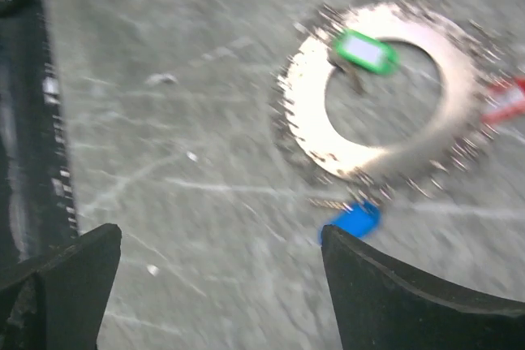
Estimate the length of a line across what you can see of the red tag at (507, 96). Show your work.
Real size: about 2.4 cm
Endpoints: (502, 83), (514, 116)
Size in the image = sqrt((514 - 502)^2 + (116 - 83)^2) = 35 px
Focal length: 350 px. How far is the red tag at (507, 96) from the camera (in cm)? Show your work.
Depth = focal length * real size / size in the image = 350 * 2.4 / 35 = 24.0 cm
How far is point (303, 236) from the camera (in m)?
0.274
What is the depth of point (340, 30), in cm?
28.3
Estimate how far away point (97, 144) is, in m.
0.350
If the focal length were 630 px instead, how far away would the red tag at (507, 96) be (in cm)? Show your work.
Depth = focal length * real size / size in the image = 630 * 2.4 / 35 = 43.2 cm
